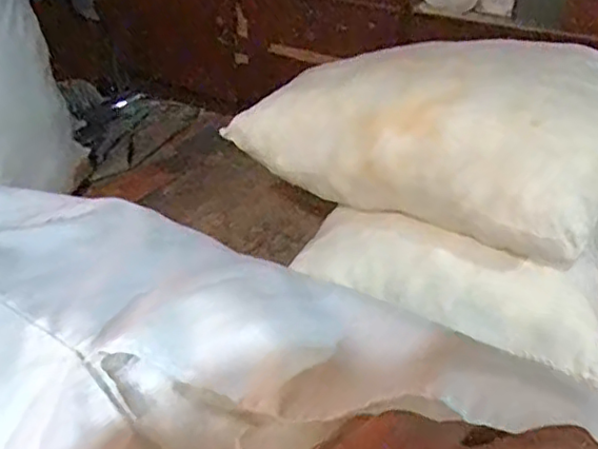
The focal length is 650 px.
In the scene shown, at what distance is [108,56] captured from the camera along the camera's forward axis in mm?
1901

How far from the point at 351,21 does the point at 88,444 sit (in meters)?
1.468

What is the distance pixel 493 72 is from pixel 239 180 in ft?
2.325

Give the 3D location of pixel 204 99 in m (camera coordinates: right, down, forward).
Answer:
(-0.275, -0.365, 1.916)

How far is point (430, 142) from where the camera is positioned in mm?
978

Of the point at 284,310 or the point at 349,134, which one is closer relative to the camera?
the point at 284,310

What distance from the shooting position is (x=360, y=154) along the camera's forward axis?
102.4 cm

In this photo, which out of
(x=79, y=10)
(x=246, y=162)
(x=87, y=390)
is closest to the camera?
(x=87, y=390)

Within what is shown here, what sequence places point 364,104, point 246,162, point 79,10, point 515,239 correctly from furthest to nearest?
point 79,10
point 246,162
point 364,104
point 515,239

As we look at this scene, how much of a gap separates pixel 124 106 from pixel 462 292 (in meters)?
1.298

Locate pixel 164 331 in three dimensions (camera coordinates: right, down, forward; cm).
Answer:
(-6.6, 5.3, 32.4)

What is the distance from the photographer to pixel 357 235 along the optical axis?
39.98 inches

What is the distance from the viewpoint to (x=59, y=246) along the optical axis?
38.8 cm

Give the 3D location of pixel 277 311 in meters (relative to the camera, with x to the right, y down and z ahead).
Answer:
(-0.011, 0.046, 0.341)

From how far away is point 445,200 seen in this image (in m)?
0.951

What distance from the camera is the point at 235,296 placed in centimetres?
35.2

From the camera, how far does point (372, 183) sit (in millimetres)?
1007

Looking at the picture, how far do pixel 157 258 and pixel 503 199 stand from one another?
2.101 feet

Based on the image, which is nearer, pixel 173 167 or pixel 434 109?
pixel 434 109

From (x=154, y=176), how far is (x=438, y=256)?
89.1 centimetres

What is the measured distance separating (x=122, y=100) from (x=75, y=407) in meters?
1.729

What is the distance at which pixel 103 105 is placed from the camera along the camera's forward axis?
195.1 cm
